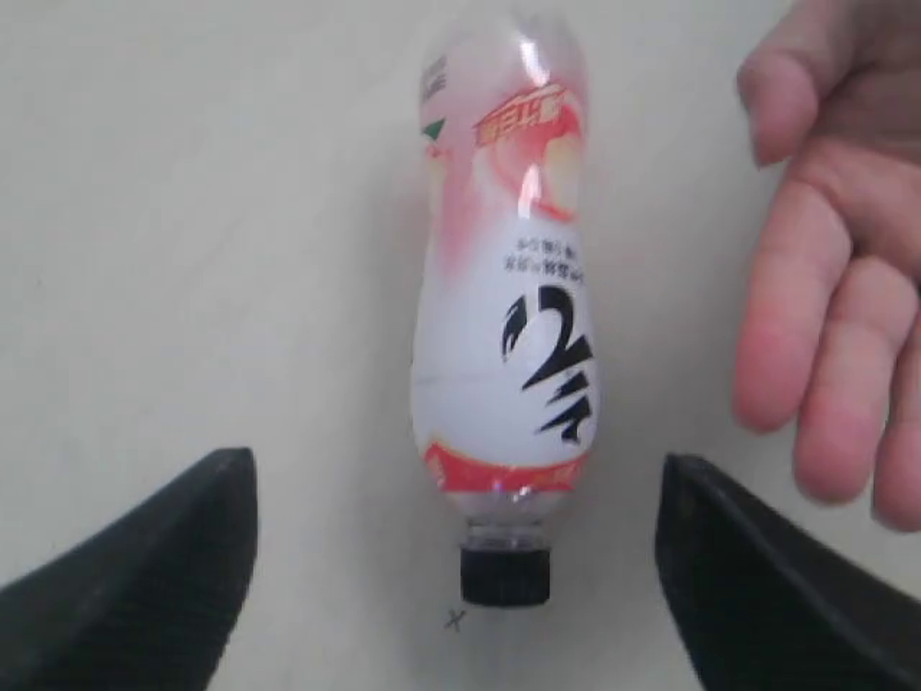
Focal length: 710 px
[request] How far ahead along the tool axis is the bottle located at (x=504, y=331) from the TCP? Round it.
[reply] 11 cm
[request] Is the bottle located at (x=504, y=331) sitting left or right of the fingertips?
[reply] right
